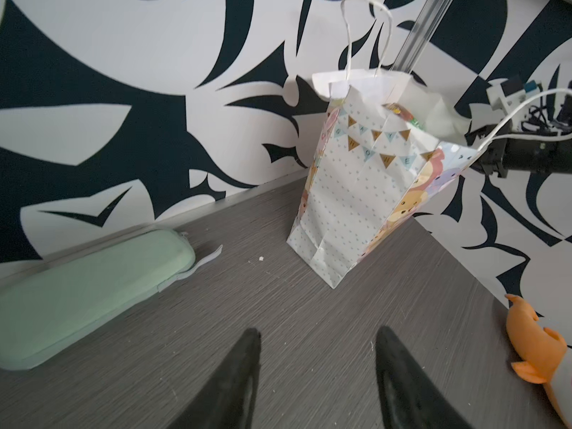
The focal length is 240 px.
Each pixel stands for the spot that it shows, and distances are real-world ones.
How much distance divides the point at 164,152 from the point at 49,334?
0.673 ft

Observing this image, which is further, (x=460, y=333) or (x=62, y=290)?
(x=460, y=333)

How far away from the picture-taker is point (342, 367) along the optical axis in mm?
330

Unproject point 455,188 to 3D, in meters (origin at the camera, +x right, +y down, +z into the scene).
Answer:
(0.414, -0.059, 0.534)

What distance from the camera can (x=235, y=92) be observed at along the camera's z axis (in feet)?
1.112

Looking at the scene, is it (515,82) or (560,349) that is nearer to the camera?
(515,82)

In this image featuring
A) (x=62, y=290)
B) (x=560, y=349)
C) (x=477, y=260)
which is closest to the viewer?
(x=62, y=290)

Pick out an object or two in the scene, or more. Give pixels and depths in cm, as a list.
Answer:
- green case [75,297]: 27.2 cm

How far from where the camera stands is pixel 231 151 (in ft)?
1.343

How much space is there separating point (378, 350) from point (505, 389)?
0.488 meters

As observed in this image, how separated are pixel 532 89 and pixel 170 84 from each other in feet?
1.709

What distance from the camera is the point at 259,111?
38.8cm

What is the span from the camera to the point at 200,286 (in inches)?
13.71

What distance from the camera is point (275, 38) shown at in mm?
318

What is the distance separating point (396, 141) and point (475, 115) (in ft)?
1.300

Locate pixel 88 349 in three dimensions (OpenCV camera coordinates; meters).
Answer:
(-0.203, 0.130, 0.284)

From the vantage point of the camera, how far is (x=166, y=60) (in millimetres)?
264

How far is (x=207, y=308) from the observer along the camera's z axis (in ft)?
1.096
